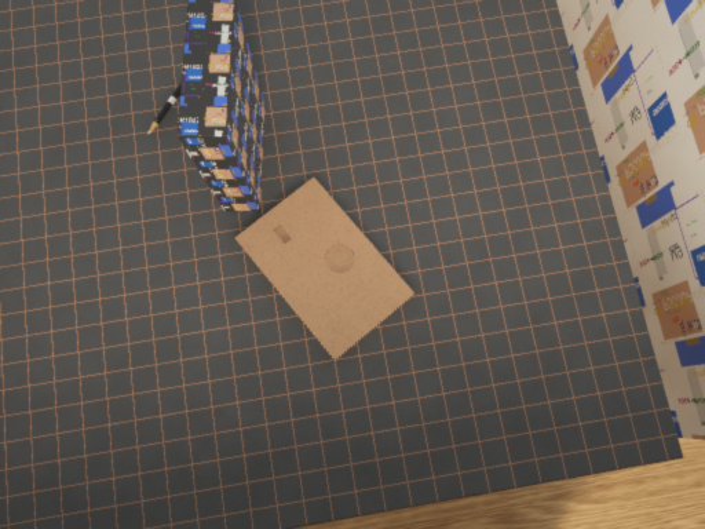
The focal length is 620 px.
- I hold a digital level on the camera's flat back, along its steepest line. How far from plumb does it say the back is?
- 77°
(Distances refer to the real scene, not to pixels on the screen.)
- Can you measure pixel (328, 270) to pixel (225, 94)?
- 26.1 centimetres
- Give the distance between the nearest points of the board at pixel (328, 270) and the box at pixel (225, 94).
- 1.0 centimetres
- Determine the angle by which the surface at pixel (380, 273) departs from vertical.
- 90°
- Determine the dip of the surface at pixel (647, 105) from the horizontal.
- 90°
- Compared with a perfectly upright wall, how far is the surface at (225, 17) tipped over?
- 89°
